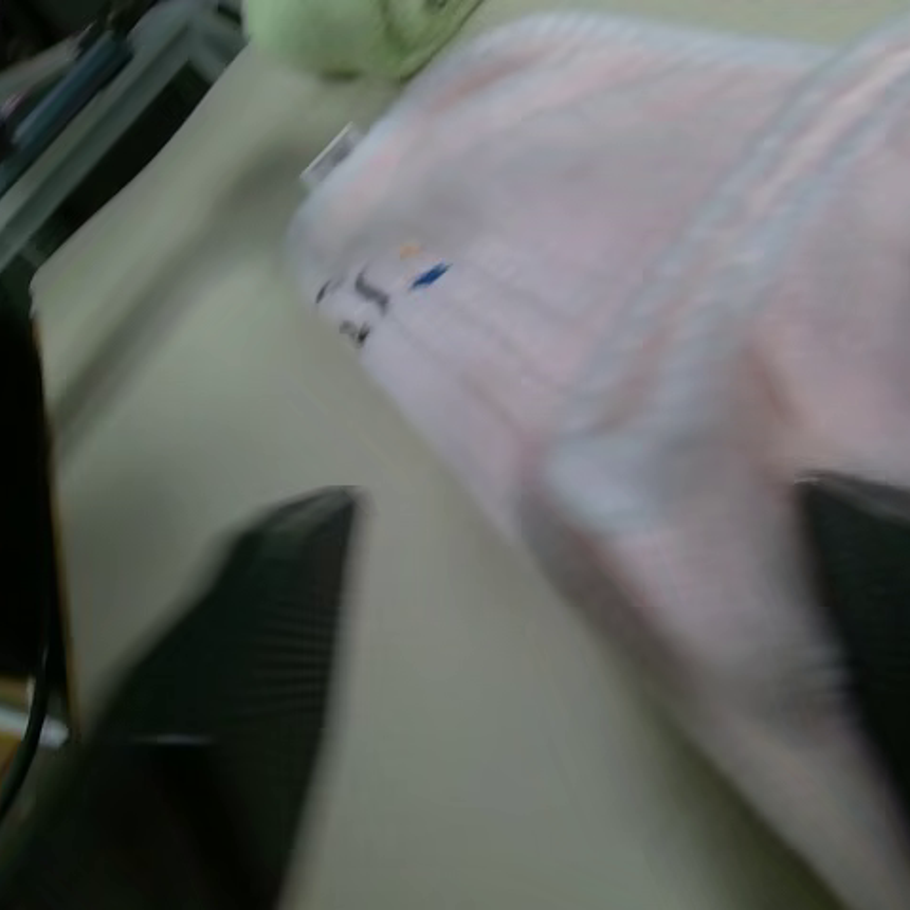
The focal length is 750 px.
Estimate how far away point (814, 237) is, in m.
0.114
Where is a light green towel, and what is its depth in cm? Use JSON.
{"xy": [321, 36], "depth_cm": 31.7}
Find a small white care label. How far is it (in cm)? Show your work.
Location: (321, 165)
Opposite edges: (305, 183), (360, 128)
Apparent size = √((360 − 305)² + (183 − 128)²) = 78 px
Physical size ≈ 3.3 cm
Depth = focal length × physical size ÷ apparent size = 750 × 3.3 ÷ 78 = 31.7 cm
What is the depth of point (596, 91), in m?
0.218
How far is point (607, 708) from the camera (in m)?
0.119
